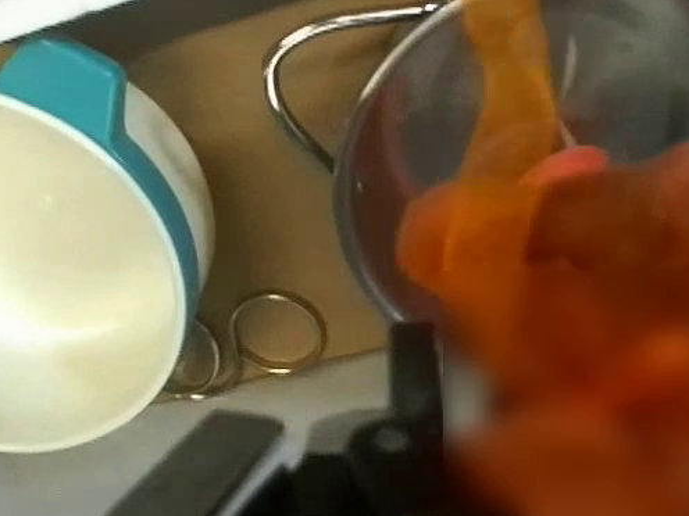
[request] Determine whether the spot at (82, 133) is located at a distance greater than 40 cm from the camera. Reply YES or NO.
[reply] NO
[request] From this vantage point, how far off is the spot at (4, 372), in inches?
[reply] Maybe 14.3 in.
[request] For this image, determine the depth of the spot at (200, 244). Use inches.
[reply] The spot at (200, 244) sits about 12.9 in away.
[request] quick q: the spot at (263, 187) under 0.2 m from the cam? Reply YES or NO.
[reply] NO
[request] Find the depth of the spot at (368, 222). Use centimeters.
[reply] The spot at (368, 222) sits about 29.8 cm away.
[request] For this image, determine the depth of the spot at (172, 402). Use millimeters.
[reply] That's 385 mm.
